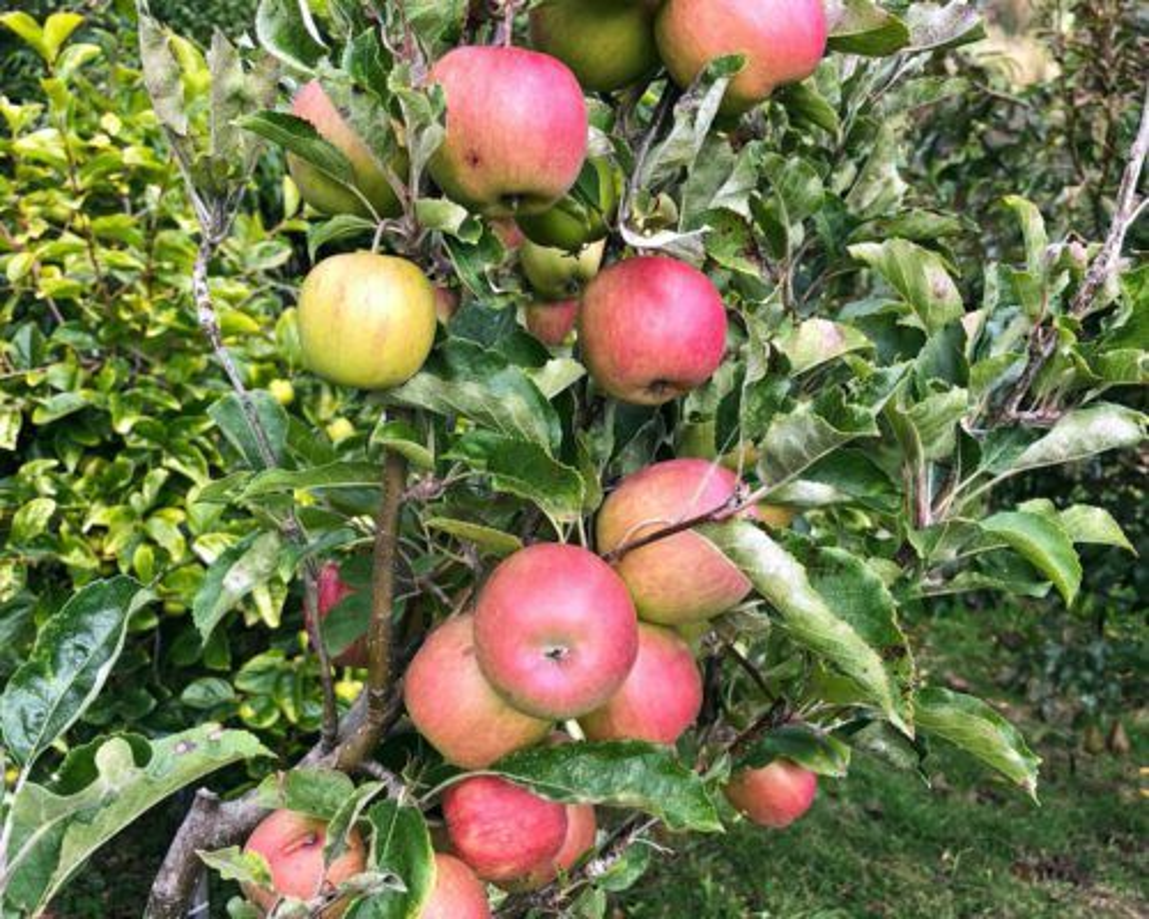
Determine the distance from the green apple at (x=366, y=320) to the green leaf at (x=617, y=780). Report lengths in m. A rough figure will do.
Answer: around 0.24 metres
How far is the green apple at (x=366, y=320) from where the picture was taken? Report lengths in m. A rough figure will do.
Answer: around 0.83 metres
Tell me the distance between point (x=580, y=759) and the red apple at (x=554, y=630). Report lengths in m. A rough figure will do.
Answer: around 0.09 metres
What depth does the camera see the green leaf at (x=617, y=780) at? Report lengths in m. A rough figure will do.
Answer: around 0.87 metres
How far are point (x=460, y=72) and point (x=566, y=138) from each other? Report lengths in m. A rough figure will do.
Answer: around 0.05 metres
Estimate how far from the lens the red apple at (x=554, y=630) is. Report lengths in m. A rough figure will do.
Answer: around 0.81 metres
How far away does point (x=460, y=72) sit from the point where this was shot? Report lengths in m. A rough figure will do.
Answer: around 0.83 metres
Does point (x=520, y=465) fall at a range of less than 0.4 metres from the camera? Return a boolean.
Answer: false
